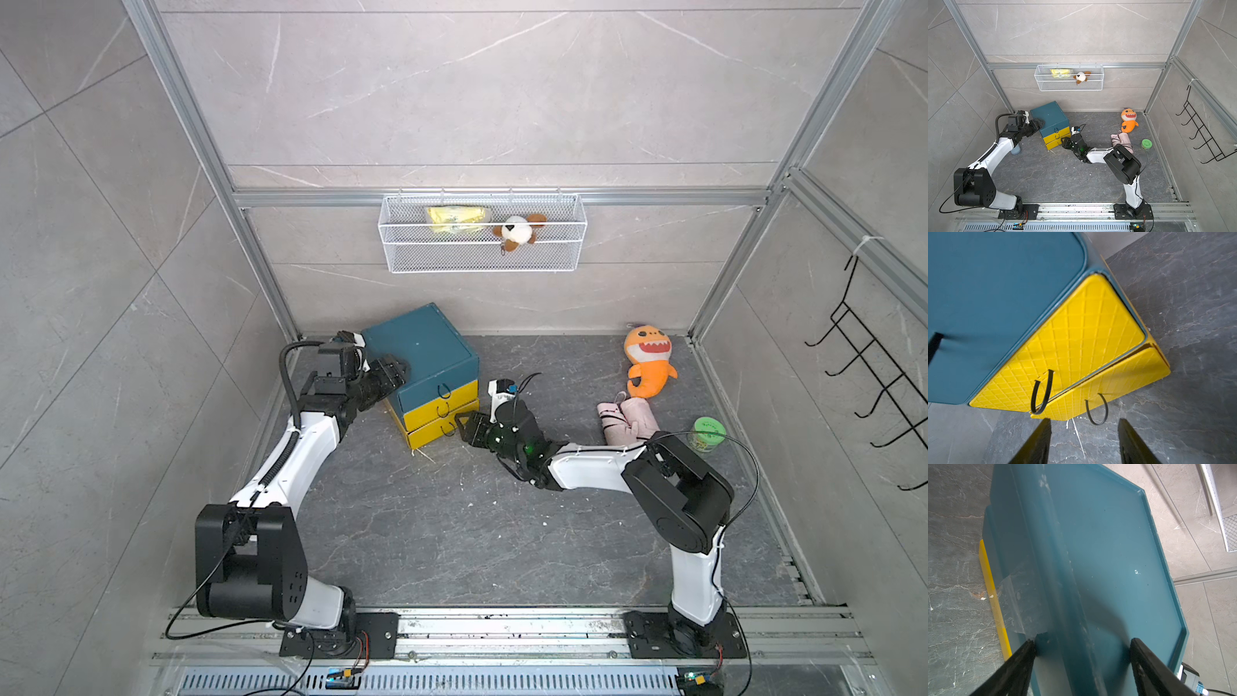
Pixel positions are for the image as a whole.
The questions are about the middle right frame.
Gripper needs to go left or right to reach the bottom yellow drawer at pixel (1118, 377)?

Relative to my fingers, the bottom yellow drawer at pixel (1118, 377) is on my right.

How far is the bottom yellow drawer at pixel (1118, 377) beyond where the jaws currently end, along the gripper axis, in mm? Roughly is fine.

The remaining forward travel before the fingers are even with the bottom yellow drawer at pixel (1118, 377) is 51 mm.

